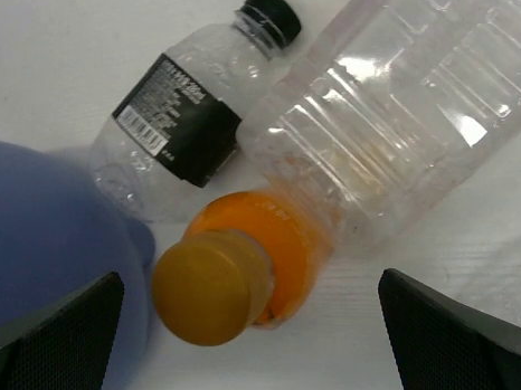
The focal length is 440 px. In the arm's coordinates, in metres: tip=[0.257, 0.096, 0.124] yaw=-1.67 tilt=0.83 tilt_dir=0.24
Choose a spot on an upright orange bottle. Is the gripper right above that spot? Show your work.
Upright orange bottle: pixel (229, 273)
Spot straight below the gripper: (255, 268)
Offset right in the image ≈ -0.007 m
Offset up in the image ≈ -0.001 m
Image right, in the arm's axes = (cos(yaw), sin(yaw)) = (cos(-1.67), sin(-1.67)) = (-0.099, -0.995)
Image up, in the arm's axes = (-sin(yaw), cos(yaw)) = (0.995, -0.099)
Move = offset right × image right + offset up × image up = -0.007 × (-0.099, -0.995) + (-0.001) × (0.995, -0.099) = (0.000, 0.007) m
New position = tip + move = (0.257, 0.096) + (0.000, 0.007) = (0.257, 0.103) m
Length of the move = √(0.000² + 0.007²) = 0.007 m
Lined up (within 0.02 m)? 0.007 < 0.02, so yes
